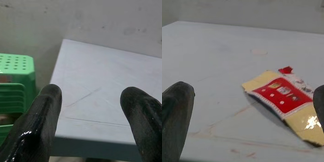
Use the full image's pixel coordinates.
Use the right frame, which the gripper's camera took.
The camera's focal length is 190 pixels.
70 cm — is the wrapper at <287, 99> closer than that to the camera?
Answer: Yes
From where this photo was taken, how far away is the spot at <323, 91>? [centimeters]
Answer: 9.6
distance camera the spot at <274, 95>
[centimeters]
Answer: 29.7
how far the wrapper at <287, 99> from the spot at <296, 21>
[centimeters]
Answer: 72.9
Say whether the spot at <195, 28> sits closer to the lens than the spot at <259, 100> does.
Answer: No
